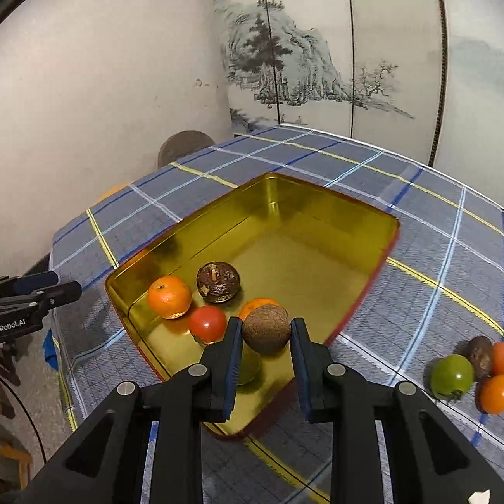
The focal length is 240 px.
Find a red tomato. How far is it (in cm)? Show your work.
Pixel: (207, 321)
Edges: (203, 342), (212, 305)
Span in pixels = sqrt((212 - 203)^2 + (342 - 305)^2) = 38 px
Actual span: about 3.0 cm
Depth = focal length * actual span / span in pixels = 240 * 3.0 / 38 = 18.9 cm
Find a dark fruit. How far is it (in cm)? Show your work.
Pixel: (218, 280)
Edges: (196, 282), (240, 282)
Span in pixels = 240 - 196 = 44 px
Actual span: about 3.9 cm
Depth = focal length * actual span / span in pixels = 240 * 3.9 / 44 = 21.3 cm
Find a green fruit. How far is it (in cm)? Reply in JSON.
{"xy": [453, 373], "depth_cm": 11.5}
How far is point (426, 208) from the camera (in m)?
0.298
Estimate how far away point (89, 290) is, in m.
0.239
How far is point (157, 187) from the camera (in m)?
0.410
